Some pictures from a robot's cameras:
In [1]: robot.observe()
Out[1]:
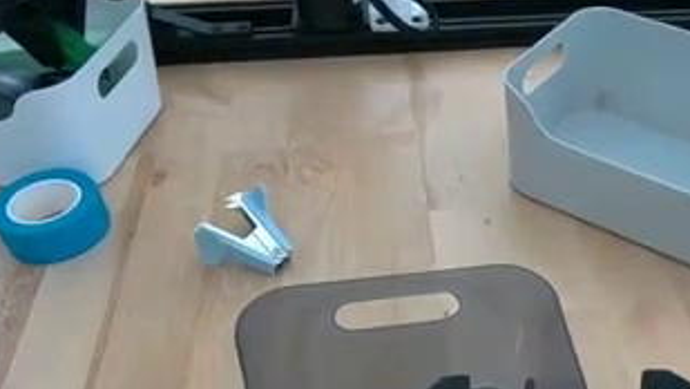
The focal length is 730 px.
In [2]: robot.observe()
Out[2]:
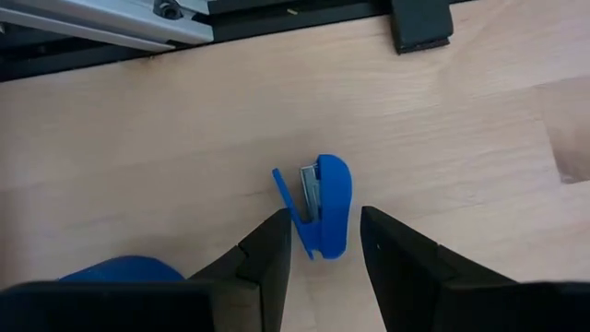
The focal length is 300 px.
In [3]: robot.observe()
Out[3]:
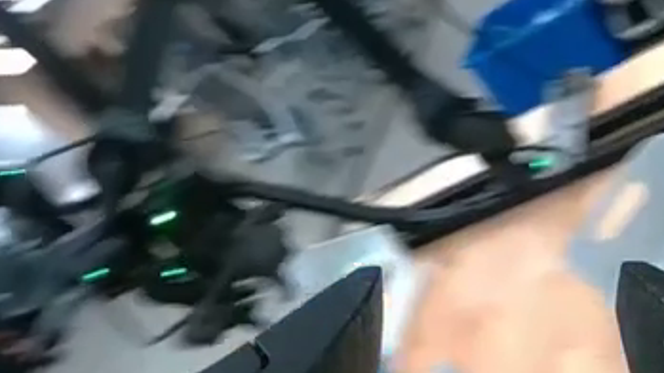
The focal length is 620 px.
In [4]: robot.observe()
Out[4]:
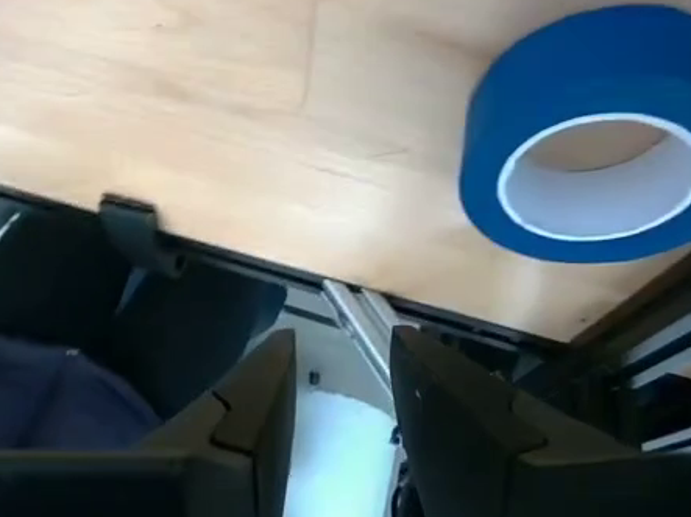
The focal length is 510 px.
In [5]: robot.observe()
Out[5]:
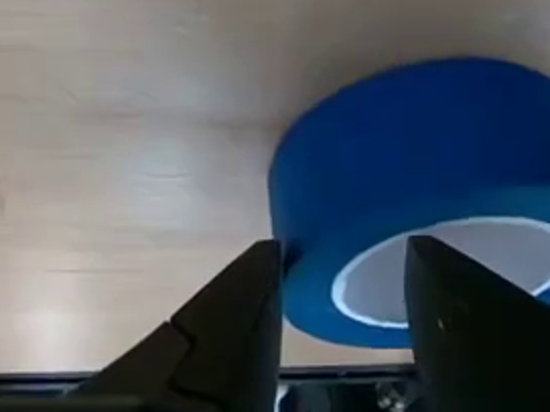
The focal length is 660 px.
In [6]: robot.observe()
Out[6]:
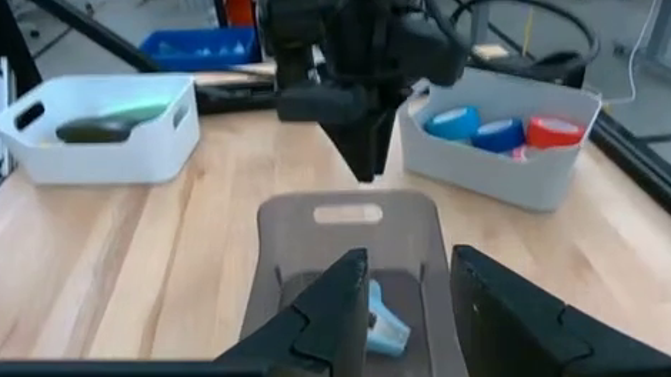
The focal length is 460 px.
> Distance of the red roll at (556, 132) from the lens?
Roughly 18.8 inches
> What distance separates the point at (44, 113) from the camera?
Roughly 23.6 inches
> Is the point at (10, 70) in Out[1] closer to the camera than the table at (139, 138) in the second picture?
No
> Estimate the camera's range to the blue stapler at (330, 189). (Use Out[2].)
Roughly 4.5 inches
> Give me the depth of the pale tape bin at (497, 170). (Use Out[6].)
Roughly 17.9 inches
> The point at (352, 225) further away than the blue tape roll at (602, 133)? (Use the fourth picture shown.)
Yes
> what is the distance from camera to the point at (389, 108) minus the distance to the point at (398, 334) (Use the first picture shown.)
Roughly 9.4 inches
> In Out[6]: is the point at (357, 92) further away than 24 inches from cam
No
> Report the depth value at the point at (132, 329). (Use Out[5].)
Roughly 8.0 inches
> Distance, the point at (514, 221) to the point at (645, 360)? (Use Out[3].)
Roughly 23.2 inches
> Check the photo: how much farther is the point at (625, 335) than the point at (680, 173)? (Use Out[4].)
Roughly 2.9 inches
